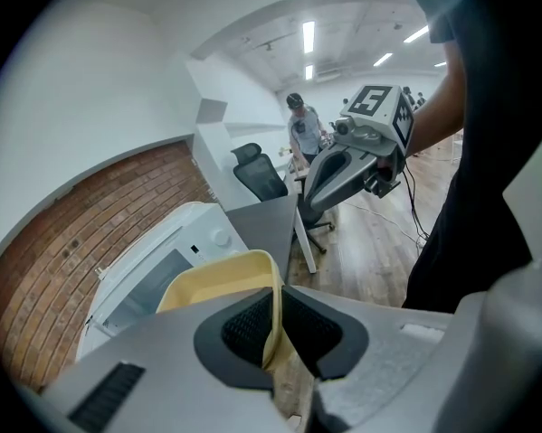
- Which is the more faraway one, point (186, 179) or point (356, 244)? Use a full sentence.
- Comparing how far point (186, 179) and point (356, 244) are from the camera, the farther is point (356, 244).
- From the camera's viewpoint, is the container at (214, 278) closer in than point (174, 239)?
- yes
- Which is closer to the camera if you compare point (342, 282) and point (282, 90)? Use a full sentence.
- Measured from the camera, the closer of point (342, 282) and point (282, 90) is point (342, 282).
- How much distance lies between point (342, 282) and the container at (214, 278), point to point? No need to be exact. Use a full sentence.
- The Euclidean distance from point (342, 282) to the container at (214, 278) measures 1.09 m.
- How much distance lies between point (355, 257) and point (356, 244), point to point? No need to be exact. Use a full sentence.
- A string stretched from point (355, 257) to point (356, 244) would measure 0.15 m.
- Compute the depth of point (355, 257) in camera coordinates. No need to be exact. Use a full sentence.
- The image puts point (355, 257) at a depth of 1.06 m.
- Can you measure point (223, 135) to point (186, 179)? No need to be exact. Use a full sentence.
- The straight-line distance between point (223, 135) and point (186, 179) is 0.57 m.
